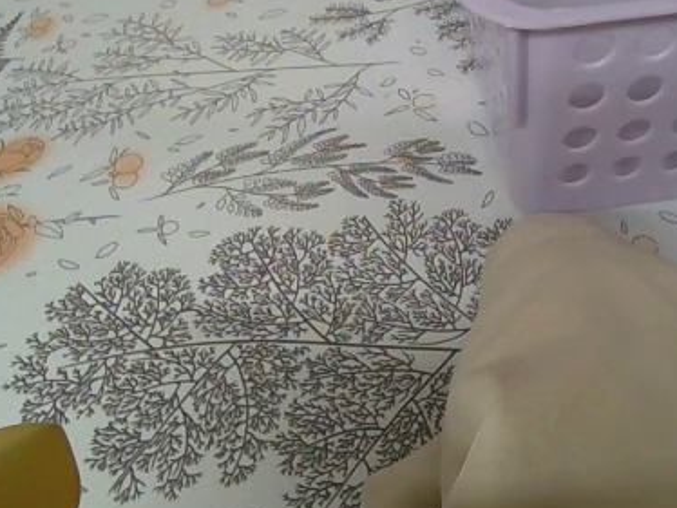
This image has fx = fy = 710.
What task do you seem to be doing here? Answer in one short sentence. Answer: I seem to be handling a beige cloth, perhaps to put it in the basket.
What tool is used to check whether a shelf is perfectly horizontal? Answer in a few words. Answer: A spirit level
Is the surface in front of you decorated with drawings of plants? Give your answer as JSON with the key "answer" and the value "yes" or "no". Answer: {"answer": "yes"}
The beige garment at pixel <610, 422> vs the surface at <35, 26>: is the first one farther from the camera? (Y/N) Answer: N
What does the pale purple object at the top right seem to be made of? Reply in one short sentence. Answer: It seems to be made of plastic.
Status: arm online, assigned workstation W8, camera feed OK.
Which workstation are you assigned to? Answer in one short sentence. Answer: I am assigned to workstation W8.
